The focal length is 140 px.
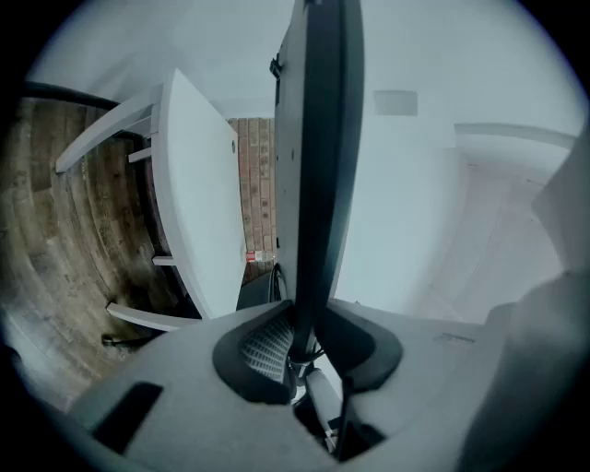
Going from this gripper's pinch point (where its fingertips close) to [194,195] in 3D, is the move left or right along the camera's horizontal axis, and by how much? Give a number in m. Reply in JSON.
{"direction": "left", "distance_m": 0.278}

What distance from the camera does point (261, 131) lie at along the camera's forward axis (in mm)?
705

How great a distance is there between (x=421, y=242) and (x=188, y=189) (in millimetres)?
1701

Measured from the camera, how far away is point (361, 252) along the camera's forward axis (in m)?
1.00

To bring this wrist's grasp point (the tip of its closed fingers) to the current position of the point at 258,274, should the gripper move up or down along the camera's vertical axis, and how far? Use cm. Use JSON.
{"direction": "down", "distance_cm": 26.2}

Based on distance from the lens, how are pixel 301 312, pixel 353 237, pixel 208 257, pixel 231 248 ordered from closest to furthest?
pixel 301 312, pixel 208 257, pixel 231 248, pixel 353 237

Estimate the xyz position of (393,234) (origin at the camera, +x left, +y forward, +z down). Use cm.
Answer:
(-75.9, 97.7, -0.5)

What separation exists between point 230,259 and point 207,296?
26.2 cm

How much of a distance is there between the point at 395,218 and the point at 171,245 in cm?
123.0

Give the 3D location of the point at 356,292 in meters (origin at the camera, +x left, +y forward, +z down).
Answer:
(-0.558, 1.204, 0.545)

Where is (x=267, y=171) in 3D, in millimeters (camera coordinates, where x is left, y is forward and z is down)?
(183, 808, -400)

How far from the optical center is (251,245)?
0.98 metres

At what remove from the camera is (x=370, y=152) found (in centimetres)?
70.7

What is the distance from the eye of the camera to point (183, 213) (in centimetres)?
26.5

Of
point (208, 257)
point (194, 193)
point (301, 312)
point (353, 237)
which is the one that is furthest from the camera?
point (353, 237)

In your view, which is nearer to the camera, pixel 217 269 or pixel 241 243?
pixel 217 269

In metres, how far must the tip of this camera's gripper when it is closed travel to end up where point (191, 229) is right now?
0.34

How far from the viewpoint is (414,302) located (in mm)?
1632

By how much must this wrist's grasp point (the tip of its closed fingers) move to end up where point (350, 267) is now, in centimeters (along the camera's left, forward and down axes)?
(-41.5, 93.7, 20.5)

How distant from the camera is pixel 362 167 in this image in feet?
2.44

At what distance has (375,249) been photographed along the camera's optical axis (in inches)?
39.63

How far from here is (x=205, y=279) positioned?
0.35 metres

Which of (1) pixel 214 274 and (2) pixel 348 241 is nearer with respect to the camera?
(1) pixel 214 274

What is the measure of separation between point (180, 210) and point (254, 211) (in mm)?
650

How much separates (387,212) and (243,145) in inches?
41.32

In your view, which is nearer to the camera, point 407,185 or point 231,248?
point 231,248

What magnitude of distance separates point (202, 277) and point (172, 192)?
24.0cm
